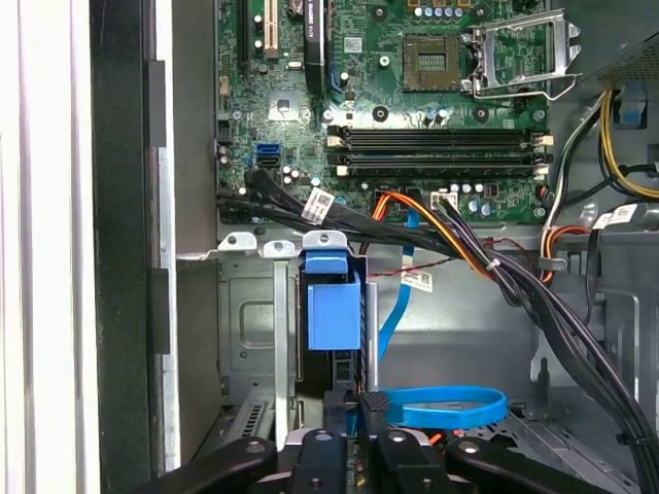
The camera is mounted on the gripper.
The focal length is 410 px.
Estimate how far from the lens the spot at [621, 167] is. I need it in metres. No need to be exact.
Approx. 0.31 m.
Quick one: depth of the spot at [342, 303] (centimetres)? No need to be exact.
Approx. 16 cm.
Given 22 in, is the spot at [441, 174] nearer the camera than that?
Yes.
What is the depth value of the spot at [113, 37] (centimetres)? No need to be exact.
Approx. 14 cm.
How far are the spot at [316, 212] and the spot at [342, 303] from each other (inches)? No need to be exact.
Approx. 3 in.
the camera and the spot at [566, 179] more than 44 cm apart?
No.
